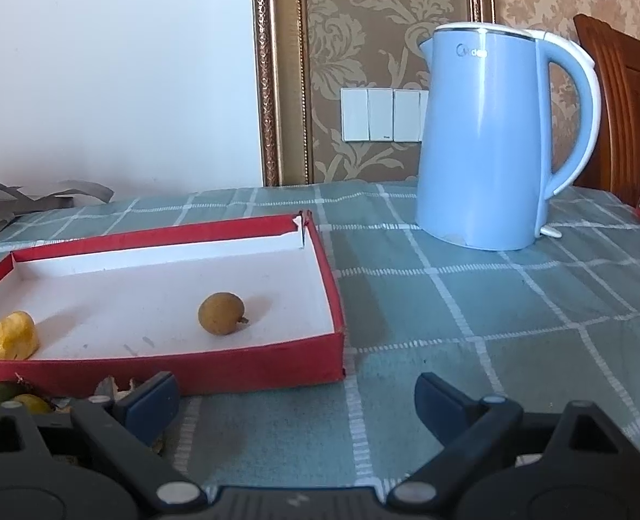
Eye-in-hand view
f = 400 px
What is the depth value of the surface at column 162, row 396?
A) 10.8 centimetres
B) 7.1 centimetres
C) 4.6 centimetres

A) 10.8 centimetres

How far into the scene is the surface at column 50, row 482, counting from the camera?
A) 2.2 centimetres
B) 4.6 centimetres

B) 4.6 centimetres

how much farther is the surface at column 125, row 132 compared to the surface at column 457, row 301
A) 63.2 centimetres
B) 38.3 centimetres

B) 38.3 centimetres

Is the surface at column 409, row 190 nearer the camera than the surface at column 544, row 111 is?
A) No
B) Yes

A) No

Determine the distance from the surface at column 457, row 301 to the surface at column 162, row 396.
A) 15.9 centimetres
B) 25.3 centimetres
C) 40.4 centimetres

B) 25.3 centimetres

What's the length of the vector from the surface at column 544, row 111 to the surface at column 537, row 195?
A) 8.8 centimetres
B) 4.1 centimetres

A) 8.8 centimetres

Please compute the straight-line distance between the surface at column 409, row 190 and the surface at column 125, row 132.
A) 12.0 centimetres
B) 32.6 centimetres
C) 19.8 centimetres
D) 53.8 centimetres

D) 53.8 centimetres

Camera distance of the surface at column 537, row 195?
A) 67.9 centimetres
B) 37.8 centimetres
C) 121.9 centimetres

B) 37.8 centimetres

